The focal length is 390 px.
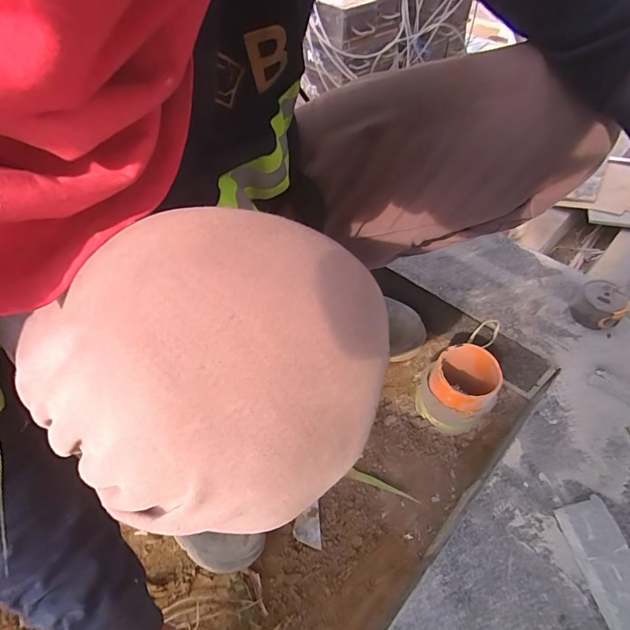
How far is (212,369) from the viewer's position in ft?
0.36

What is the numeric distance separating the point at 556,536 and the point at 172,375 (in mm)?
446

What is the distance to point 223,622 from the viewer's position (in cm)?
41.2

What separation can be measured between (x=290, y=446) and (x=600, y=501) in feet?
1.44

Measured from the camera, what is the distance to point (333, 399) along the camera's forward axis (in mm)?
120

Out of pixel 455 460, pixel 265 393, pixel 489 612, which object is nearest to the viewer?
pixel 265 393

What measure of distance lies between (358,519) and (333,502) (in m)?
0.04

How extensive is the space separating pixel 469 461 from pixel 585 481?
0.15 m

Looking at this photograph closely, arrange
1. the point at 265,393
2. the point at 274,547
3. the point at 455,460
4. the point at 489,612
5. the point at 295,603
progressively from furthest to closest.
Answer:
the point at 455,460
the point at 274,547
the point at 295,603
the point at 489,612
the point at 265,393

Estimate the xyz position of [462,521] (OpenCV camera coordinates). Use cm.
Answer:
(15.8, 22.3, 38.2)

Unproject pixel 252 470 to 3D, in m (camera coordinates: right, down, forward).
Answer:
(-0.019, 0.047, 0.112)

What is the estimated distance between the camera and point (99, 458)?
0.13m

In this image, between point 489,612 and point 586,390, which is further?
point 586,390

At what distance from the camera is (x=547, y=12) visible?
0.896ft

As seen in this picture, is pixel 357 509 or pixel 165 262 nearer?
pixel 165 262

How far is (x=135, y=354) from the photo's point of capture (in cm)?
11.1

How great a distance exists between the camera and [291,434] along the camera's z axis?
11.5 cm

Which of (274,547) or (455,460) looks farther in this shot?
(455,460)

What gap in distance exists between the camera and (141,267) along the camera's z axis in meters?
0.12

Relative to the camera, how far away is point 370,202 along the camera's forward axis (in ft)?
1.18

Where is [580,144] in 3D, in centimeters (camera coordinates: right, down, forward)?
(19.4, -12.1, 28.9)

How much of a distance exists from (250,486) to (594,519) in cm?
42.4

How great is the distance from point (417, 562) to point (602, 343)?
40.4 cm
